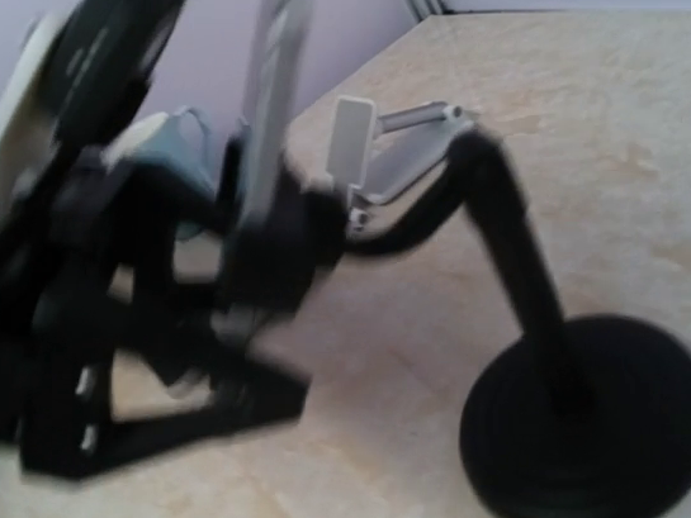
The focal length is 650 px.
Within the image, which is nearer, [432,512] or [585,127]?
[432,512]

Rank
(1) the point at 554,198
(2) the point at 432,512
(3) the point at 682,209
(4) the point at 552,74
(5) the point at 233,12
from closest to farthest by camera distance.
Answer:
(2) the point at 432,512 → (3) the point at 682,209 → (1) the point at 554,198 → (4) the point at 552,74 → (5) the point at 233,12

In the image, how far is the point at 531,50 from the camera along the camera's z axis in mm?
590

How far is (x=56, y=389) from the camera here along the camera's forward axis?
0.175 m

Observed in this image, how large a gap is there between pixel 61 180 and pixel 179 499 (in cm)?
24.0

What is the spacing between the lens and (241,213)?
6.41 inches

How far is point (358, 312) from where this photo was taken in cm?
42.1

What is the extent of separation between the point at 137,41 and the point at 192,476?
0.951 ft

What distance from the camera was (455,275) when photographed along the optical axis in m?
0.401

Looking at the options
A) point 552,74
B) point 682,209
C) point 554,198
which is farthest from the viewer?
point 552,74

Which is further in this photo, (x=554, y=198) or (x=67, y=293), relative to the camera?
(x=554, y=198)

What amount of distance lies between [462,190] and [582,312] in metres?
0.179

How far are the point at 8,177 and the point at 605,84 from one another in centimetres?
44.6

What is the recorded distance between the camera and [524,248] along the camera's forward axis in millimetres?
201

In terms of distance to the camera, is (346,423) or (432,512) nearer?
(432,512)

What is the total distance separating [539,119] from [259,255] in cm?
38.8

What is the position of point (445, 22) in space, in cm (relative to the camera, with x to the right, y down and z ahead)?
(12.4, -29.1, 76.5)

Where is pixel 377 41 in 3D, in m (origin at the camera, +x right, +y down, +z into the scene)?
(0.043, -0.292, 0.842)

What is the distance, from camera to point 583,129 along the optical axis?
45.0 centimetres

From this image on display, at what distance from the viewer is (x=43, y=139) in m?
0.182

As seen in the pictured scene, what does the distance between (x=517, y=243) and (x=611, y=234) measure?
188 millimetres

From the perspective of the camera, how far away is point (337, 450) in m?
0.339

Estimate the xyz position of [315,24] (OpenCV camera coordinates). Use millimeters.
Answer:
(-38, -296, 788)
